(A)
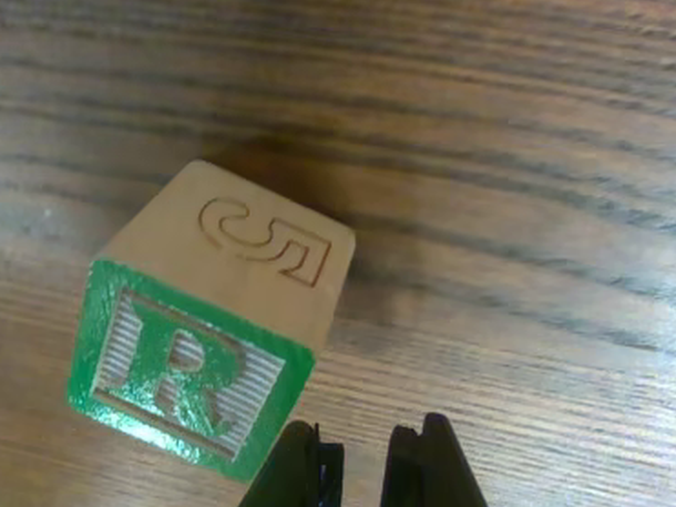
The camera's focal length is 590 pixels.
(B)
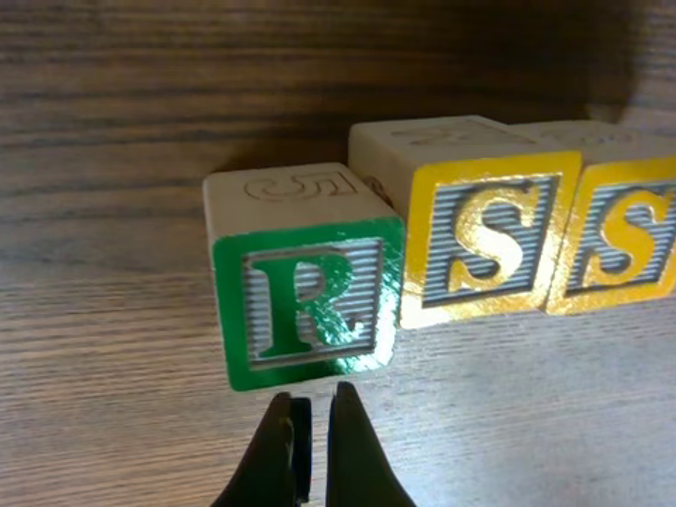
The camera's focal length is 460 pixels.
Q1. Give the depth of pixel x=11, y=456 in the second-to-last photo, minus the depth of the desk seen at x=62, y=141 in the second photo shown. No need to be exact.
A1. 0.07 meters

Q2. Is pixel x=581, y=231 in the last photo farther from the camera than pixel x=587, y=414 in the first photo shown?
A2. No

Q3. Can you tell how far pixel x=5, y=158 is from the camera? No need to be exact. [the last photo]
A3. 0.08 meters

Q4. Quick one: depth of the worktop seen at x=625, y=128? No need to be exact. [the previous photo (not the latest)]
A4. 0.08 meters

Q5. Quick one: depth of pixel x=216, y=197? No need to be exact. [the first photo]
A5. 0.09 meters

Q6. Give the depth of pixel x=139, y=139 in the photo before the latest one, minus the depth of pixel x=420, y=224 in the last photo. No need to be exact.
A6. 0.02 meters

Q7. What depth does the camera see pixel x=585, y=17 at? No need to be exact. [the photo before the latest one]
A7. 0.08 meters

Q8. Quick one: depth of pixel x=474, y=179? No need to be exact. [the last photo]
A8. 0.07 meters

